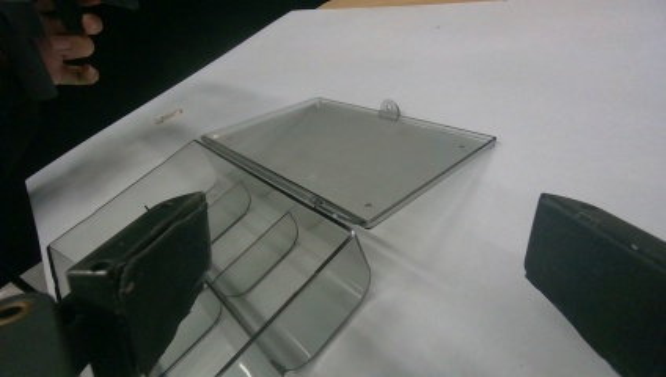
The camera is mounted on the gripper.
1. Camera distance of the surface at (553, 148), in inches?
8.1
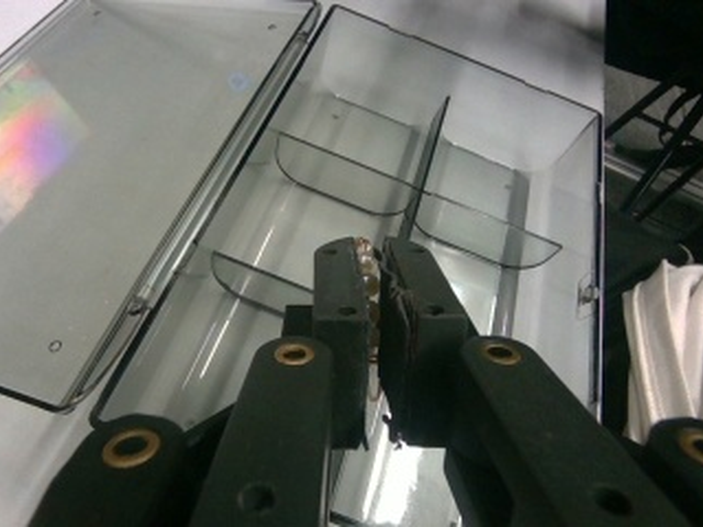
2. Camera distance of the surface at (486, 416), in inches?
2.5
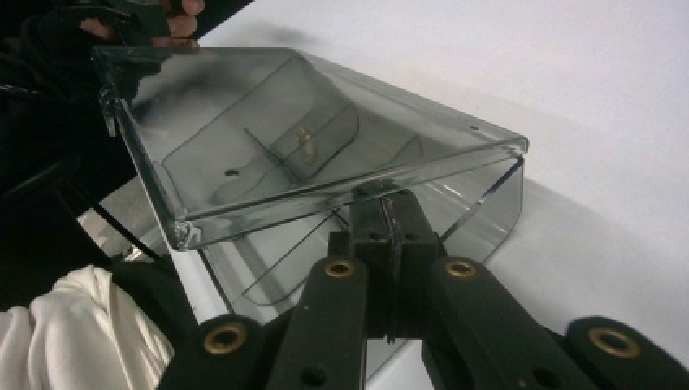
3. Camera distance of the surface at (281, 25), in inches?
16.2
